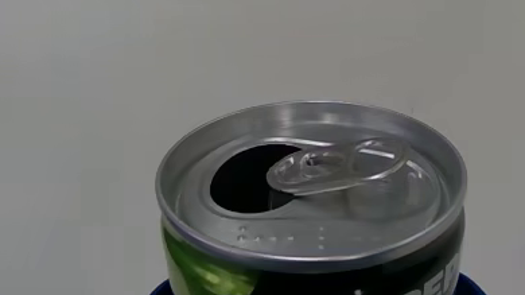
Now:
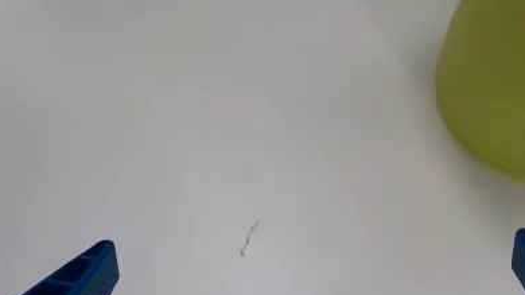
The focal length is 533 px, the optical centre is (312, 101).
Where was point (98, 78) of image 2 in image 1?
[166, 4]
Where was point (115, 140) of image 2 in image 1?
[198, 51]
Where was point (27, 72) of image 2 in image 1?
[80, 12]
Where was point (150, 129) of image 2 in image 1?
[240, 34]
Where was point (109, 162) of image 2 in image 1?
[195, 70]
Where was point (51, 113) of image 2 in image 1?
[114, 41]
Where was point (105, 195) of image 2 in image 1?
[197, 103]
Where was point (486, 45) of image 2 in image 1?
out of view
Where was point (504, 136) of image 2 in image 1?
out of view
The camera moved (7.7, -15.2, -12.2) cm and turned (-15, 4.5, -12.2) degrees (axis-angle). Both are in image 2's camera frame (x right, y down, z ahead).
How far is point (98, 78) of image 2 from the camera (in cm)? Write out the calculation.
Match in image 1: (166, 4)
Lens distortion: small
With the camera's turn undone = (166, 4) rotated by (15, -4.5, 12.2) degrees = (146, -193)
Parallax in y = -193 - 78 = -271 px
Pixels from centre = -193 - 101 = -294 px
Depth = (focal length × move down - pixels from centre × move ahead) / parallax = (533 × (-15.2) - (-294) × (-12.2)) / (-271) = (-8101.6 - 3586.8) / (-271) = -11688.4 / (-271) = 43.1 cm
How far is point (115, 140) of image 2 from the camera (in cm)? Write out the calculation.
Match in image 1: (198, 51)
Lens distortion: small
With the camera's turn undone = (198, 51) rotated by (15, -4.5, 12.2) degrees = (174, -129)
Parallax in y = -129 - 140 = -269 px
Pixels from centre = -129 - 101 = -230 px
Depth = (focal length × move down - pixels from centre × move ahead) / parallax = (533 × (-15.2) - (-230) × (-12.2)) / (-269) = (-8101.6 - 2806) / (-269) = -10907.6 / (-269) = 40.5 cm
